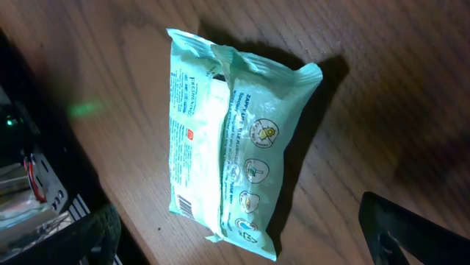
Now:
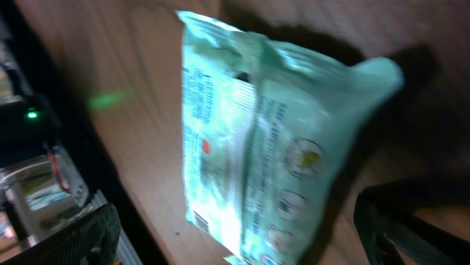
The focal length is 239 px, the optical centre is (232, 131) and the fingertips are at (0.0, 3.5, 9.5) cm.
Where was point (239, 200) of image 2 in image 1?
[218, 176]
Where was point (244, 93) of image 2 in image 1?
[221, 89]
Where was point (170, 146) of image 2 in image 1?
[154, 144]
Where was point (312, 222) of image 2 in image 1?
[273, 188]
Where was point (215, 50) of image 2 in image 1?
[197, 58]
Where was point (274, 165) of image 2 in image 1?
[244, 141]
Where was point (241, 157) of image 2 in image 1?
[219, 138]
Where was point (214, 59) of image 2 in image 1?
[197, 65]
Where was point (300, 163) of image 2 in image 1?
[262, 137]
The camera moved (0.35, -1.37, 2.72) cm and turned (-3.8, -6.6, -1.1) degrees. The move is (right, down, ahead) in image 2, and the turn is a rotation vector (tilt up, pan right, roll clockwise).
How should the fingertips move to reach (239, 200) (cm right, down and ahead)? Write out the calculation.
Match in image 1: (218, 176)
Lens distortion: small
Without the rotation = (218, 176) rotated by (3.8, 6.6, 1.1) degrees = (245, 160)
Shift in y = 160 - 200 = -40 px
Pixels from centre = 160 - 131 = 29 px
Depth = (focal length * move down - pixels from centre * move ahead) / shift = (239 * (-1.37) - 29 * 2.72) / (-40) = (-327.43 - 78.88) / (-40) = -406.31 / (-40) = 10.2 cm
Right of the camera = (x - centre x) * depth / focal length = (239 - 232) * 10.2 / 239 = 0.3 cm
Down from the camera = (y - centre y) * depth / focal length = (200 - 131) * 10.2 / 239 = 2.9 cm
Offset = (right, down, depth) - fingertips = (0.3, 2.9, 10.2) - (0.0, 3.5, 9.5) = (0.3, -0.6, 0.7) cm
Would the fingertips close on that exact spot? maybe
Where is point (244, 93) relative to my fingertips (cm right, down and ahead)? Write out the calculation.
Match in image 1: (221, 89)
Lens distortion: small
Without the rotation = (221, 89) rotated by (3.8, 6.6, 1.1) degrees = (250, 72)
Shift in y = 72 - 93 = -21 px
Pixels from centre = 72 - 131 = -59 px
Depth = (focal length * move down - pixels from centre * move ahead) / shift = (239 * (-1.37) - (-59) * 2.72) / (-21) = (-327.43 - (-160.48)) / (-21) = -166.95 / (-21) = 7.9 cm
Right of the camera = (x - centre x) * depth / focal length = (244 - 232) * 7.9 / 239 = 0.4 cm
Down from the camera = (y - centre y) * depth / focal length = (93 - 131) * 7.9 / 239 = -1.3 cm
Offset = (right, down, depth) - fingertips = (0.4, -1.3, 7.9) - (0.0, 3.5, 9.5) = (0.4, -4.8, -1.6) cm
Would the fingertips close on that exact spot? no
